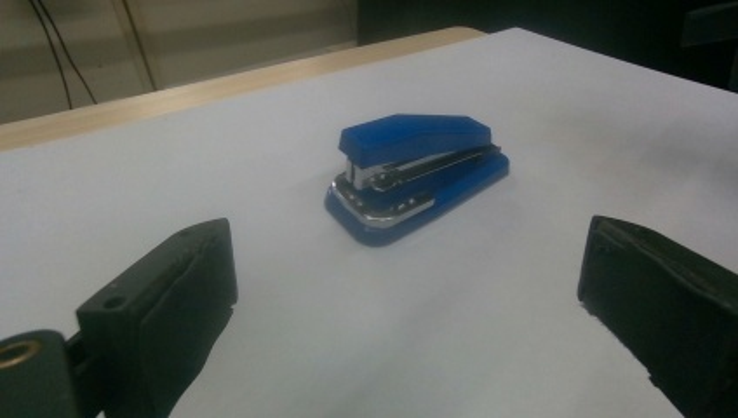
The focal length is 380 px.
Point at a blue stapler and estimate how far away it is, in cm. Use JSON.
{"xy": [423, 159], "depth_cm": 23.7}
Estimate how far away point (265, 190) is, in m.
0.252
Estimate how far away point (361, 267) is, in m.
0.206
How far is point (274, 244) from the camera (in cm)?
21.6
